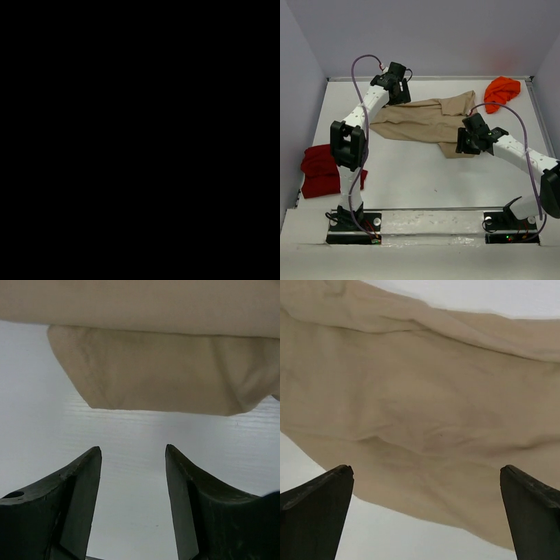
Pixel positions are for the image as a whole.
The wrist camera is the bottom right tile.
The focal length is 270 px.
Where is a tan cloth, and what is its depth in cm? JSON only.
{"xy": [441, 395], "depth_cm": 26.3}
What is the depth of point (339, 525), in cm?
13.1
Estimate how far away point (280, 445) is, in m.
0.275
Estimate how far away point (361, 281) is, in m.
0.236
